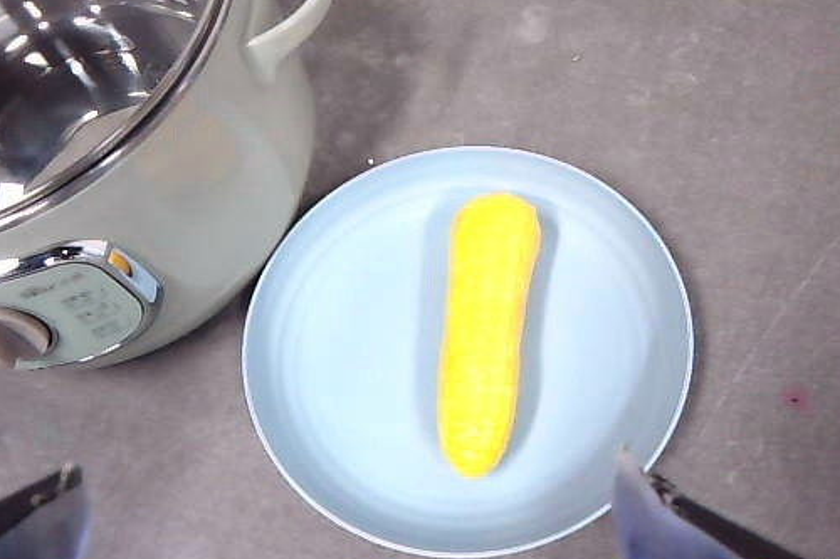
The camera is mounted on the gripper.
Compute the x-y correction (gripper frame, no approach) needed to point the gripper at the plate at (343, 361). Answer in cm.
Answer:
Shift 0.5 cm left and 7.1 cm down.
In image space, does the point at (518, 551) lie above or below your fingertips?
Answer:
In the image, the point at (518, 551) is below the fingertips.
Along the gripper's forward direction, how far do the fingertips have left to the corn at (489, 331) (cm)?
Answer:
18.7 cm in the pointing direction.
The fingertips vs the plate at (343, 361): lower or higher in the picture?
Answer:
In the picture, the fingertips appear lower than the plate at (343, 361).
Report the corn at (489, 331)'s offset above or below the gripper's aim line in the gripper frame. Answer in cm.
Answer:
Shift 4.1 cm down.
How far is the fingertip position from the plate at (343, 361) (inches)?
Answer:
It measures 9.3 in.
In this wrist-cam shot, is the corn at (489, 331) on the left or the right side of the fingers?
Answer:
Pretty sure it's right.
